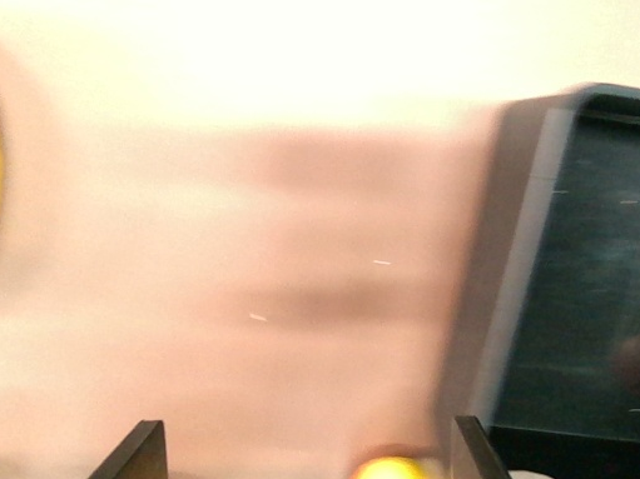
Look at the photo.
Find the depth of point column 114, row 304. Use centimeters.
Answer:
32.2 centimeters
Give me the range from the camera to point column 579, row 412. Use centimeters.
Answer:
33.3 centimeters
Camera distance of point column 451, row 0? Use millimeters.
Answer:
259 millimeters
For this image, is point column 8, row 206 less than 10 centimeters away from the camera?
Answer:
no
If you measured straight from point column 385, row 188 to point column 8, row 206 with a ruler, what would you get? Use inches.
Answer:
9.1 inches
